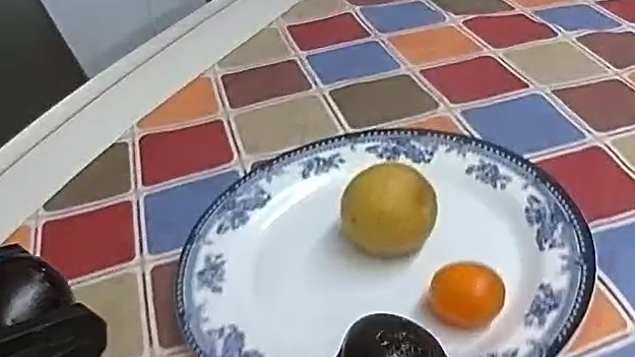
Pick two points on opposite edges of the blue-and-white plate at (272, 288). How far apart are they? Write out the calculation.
True size: about 22.0 cm
Edges: (177, 280), (594, 250)
Size in the image = sqrt((594 - 177)^2 + (280 - 250)^2) = 418 px
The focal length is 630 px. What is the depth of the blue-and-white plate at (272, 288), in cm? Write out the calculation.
Distance = focal length * true size / size in the image = 630 * 22.0 / 418 = 33.2 cm
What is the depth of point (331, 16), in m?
0.614
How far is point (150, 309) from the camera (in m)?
0.324
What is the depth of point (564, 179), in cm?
38.3
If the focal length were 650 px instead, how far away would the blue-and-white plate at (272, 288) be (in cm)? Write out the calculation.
Distance = focal length * true size / size in the image = 650 * 22.0 / 418 = 34.2 cm
